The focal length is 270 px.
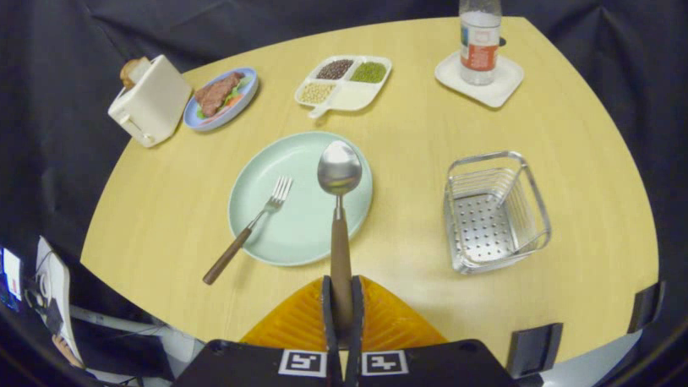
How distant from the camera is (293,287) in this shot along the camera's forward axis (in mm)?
316

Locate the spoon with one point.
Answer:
[340,221]

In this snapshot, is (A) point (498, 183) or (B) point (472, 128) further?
(B) point (472, 128)

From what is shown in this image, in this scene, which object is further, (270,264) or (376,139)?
(376,139)

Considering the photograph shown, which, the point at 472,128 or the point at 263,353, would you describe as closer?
the point at 263,353

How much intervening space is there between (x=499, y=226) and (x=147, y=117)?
69.7 cm

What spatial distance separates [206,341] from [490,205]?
0.438 metres

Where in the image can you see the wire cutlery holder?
[494, 211]

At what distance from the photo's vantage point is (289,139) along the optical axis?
0.404m

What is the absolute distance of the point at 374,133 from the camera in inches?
15.76

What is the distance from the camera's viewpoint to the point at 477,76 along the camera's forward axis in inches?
14.32

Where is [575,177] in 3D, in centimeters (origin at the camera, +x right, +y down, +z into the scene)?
(30.5, -1.0, 26.3)

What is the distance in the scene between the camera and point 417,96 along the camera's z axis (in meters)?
0.416

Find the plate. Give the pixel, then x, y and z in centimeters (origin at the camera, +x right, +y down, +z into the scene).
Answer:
(278, 230), at (-8.8, 5.8, 36.0)

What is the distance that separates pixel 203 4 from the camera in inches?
22.41

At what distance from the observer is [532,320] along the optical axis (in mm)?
204

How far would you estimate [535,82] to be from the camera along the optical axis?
35.5 centimetres

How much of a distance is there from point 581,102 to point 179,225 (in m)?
0.751

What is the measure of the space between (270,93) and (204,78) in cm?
34.9

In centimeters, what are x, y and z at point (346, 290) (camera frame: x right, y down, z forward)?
(0.1, 5.8, 13.3)
